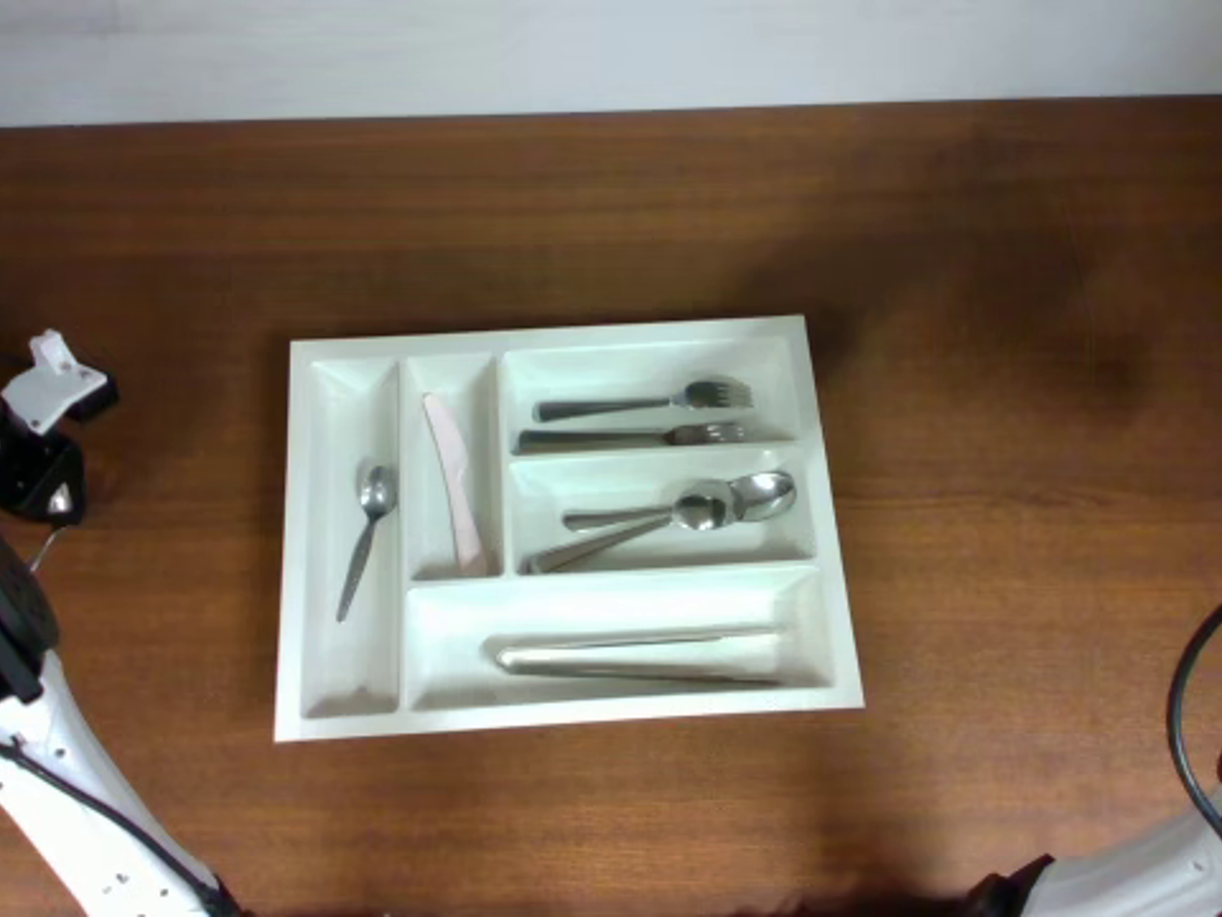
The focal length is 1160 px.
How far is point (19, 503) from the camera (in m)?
0.841
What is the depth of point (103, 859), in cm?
63.1
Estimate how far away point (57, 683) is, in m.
0.619
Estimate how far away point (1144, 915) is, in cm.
59.8
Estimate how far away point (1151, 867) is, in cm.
58.4
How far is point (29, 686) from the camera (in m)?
0.585
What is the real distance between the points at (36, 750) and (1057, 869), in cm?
57.7
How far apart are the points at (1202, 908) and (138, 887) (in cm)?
55.5
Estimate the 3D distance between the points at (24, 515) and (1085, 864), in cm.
75.0
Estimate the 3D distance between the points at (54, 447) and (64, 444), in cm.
0.8
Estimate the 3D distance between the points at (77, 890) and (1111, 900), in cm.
55.4
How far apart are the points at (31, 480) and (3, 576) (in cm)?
29.9
